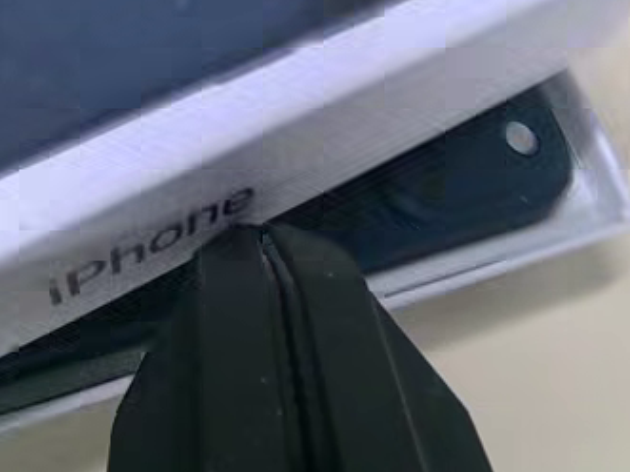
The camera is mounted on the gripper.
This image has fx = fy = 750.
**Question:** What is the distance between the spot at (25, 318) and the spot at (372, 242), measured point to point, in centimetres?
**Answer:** 5.9 cm

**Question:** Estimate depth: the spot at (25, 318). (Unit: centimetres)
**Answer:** 8.5 cm

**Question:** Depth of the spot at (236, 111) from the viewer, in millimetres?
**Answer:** 85 mm

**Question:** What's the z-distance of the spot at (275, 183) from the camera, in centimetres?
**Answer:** 9.7 cm

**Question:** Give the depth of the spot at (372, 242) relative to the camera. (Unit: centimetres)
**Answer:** 12.4 cm

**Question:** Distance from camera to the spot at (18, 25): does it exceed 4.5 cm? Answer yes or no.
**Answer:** Yes

